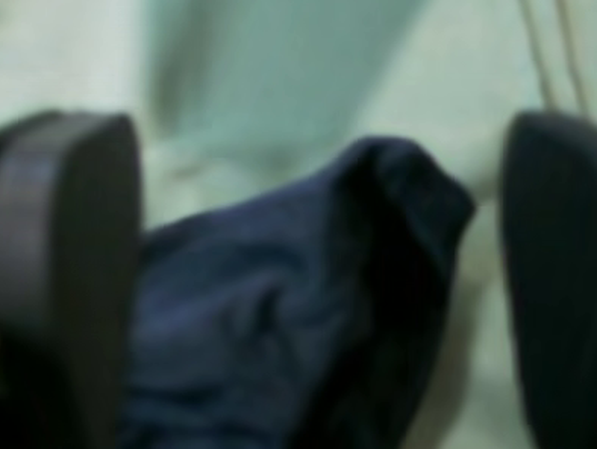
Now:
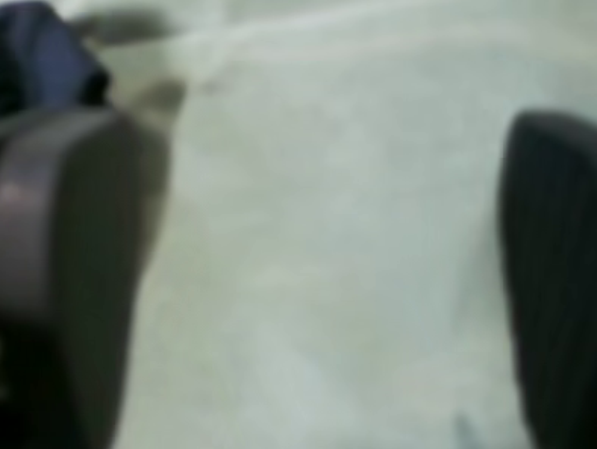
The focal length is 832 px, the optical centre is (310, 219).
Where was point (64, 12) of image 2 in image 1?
hidden
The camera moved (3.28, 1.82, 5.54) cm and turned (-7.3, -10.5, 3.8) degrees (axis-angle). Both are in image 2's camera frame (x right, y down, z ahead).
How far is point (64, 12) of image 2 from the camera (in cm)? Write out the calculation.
Same point in image 1: hidden, so can't triangulate
Estimated depth ~ 21.5 cm
